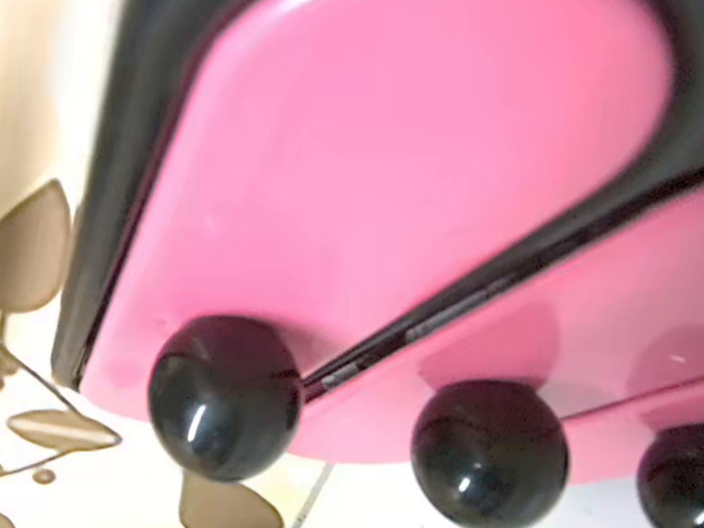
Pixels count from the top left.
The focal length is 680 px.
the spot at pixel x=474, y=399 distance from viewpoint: 15.0 cm.
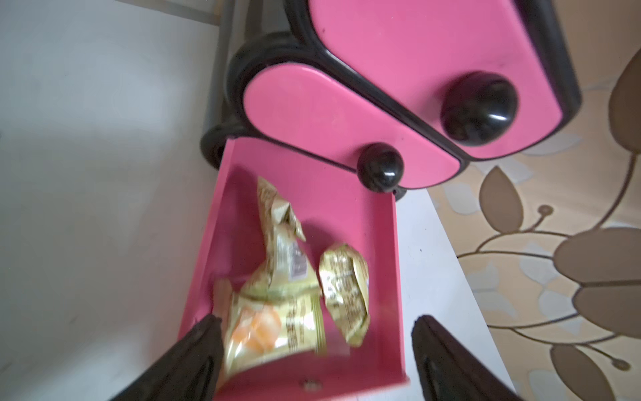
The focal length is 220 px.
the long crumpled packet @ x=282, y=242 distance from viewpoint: 14.7 cm.
